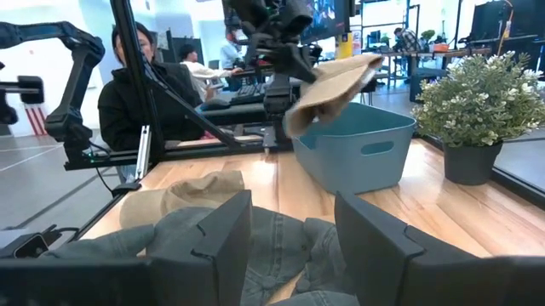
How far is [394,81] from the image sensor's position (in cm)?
452.3

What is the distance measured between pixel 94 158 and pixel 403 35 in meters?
4.82

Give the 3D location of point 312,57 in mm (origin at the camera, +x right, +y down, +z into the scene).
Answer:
(79, -188, 534)

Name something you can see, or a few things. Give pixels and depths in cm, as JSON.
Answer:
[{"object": "hat", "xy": [331, 81], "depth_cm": 43.8}, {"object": "person", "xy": [123, 109], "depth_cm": 115.2}, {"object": "teal bin", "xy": [358, 145], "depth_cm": 45.0}]

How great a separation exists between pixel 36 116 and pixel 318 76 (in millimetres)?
5274

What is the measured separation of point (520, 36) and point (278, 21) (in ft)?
15.35

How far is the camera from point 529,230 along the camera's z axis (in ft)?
1.20

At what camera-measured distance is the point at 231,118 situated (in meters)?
1.07

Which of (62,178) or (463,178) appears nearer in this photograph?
(463,178)

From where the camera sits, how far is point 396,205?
1.484 feet

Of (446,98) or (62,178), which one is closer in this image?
(446,98)

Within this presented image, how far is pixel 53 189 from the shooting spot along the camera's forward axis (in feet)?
9.24

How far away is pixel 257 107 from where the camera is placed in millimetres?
1079

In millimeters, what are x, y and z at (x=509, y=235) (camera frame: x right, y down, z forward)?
(313, 107, 359)

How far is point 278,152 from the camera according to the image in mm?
743

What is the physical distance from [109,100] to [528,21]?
484.9 cm

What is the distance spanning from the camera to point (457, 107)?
1.402 ft

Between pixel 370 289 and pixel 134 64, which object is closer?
pixel 370 289
